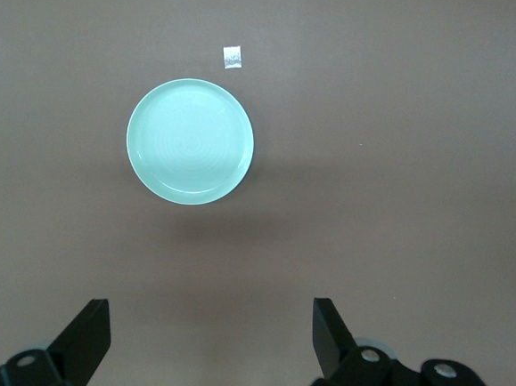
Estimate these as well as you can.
1. On screen, relative to the small white scrap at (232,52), is the green plate at (190,141) up or down?
(A) up
(B) down
(B) down
2. Which way do you shift the gripper sideways to widen the gap between it and the green plate at (190,141)?
(A) right
(B) left
(A) right
